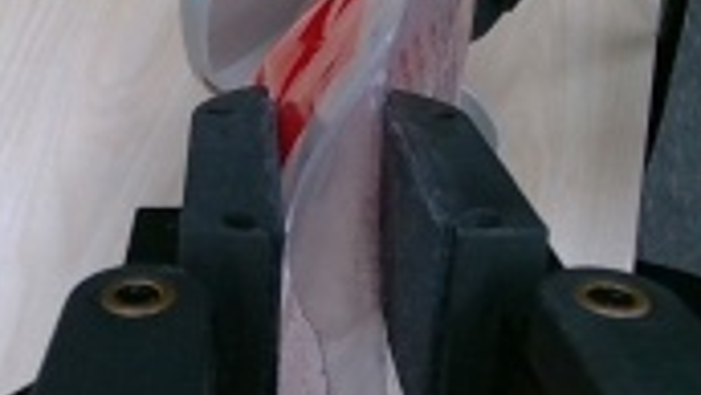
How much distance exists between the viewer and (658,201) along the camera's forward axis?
44.33 inches

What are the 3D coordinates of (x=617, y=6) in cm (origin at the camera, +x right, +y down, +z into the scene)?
(13.8, -10.0, 47.3)

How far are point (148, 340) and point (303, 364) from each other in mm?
40

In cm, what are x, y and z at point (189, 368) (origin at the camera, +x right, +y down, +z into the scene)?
(-1.2, 1.3, 6.6)

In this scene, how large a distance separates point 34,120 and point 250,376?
35.1 centimetres

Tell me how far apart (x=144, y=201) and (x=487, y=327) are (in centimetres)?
32.7

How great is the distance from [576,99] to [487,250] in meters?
0.381

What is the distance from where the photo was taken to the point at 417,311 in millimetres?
91

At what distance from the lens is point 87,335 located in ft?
0.225

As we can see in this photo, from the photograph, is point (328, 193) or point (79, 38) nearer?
point (328, 193)

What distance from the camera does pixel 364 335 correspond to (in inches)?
4.43

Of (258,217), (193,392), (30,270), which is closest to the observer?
(193,392)

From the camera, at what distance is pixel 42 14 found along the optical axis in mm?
427

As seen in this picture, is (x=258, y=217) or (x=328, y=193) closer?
(x=258, y=217)

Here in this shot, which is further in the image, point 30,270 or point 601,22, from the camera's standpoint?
point 601,22

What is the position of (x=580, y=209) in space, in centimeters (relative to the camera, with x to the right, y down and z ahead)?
(10.5, 0.5, 42.1)

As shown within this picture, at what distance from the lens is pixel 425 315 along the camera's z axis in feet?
0.288

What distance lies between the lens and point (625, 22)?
0.470 metres

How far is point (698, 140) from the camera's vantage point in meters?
1.174

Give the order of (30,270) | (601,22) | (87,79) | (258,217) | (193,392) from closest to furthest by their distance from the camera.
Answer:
1. (193,392)
2. (258,217)
3. (30,270)
4. (87,79)
5. (601,22)

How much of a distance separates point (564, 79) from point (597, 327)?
39.3cm

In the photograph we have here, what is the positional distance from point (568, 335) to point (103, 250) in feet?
1.096

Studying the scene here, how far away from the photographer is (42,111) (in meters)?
0.405
